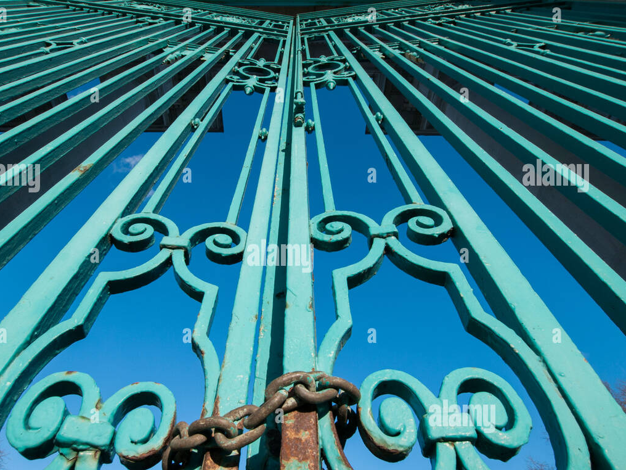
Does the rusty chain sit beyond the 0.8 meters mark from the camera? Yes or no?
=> No
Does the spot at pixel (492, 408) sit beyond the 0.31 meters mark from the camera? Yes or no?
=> Yes
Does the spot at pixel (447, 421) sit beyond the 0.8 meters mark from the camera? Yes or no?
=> No
